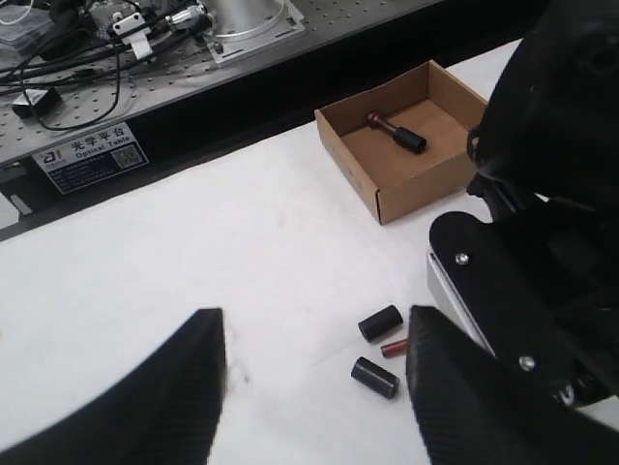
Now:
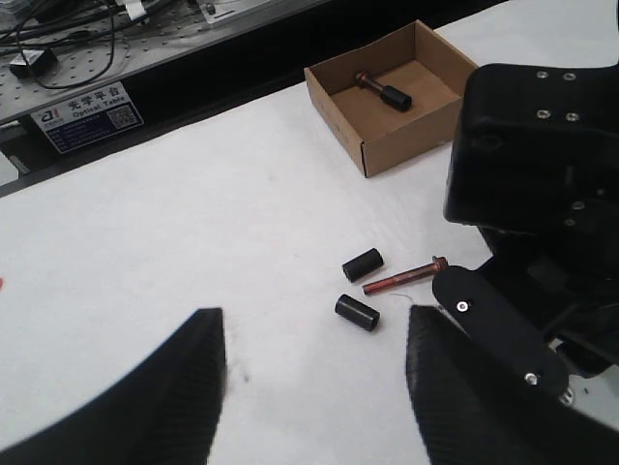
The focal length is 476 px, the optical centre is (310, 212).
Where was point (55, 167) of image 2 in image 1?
[57, 208]
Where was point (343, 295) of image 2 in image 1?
[361, 358]
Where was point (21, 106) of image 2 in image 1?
[23, 147]
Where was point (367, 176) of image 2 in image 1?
[382, 224]
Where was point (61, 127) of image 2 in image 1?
[64, 168]
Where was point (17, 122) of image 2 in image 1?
[19, 163]
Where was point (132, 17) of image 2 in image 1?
[138, 56]
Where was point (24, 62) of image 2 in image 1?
[27, 102]
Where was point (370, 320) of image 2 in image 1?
[390, 386]
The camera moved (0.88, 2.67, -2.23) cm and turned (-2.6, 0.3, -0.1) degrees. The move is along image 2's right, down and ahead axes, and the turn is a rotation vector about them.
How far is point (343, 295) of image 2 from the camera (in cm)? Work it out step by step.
Match in image 1: (361, 358)
Lens distortion: small
Corrected for the turn = (361, 358) rotated by (2.6, -0.3, 0.1) degrees = (358, 335)
Shift in y = 335 - 295 = 40 px
Pixels from centre = 335 - 212 = 123 px
Depth = (focal length * move down - pixels from centre * move ahead) / shift = (476 * 2.67 - 123 * (-2.23)) / 40 = (1270.92 - (-274.29)) / 40 = 1545.21 / 40 = 38.6 cm
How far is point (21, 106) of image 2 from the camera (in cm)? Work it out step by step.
Match in image 1: (23, 147)
Lens distortion: small
Corrected for the turn = (23, 147) rotated by (2.6, -0.3, 0.1) degrees = (18, 124)
Shift in y = 124 - 106 = 18 px
Pixels from centre = 124 - 212 = -88 px
Depth = (focal length * move down - pixels from centre * move ahead) / shift = (476 * 2.67 - (-88) * (-2.23)) / 18 = (1270.92 - 196.24) / 18 = 1074.68 / 18 = 59.7 cm
